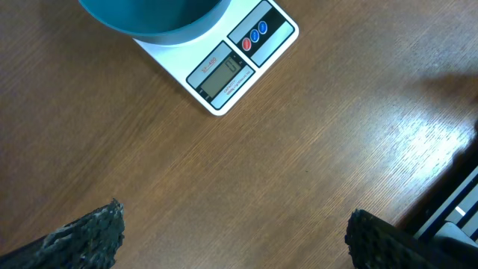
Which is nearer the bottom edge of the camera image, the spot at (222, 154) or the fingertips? The fingertips are closer to the bottom edge than the spot at (222, 154).
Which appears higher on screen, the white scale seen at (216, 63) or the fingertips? In the shot, the white scale seen at (216, 63) appears higher than the fingertips.
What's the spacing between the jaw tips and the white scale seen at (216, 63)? Looks like 235 millimetres.
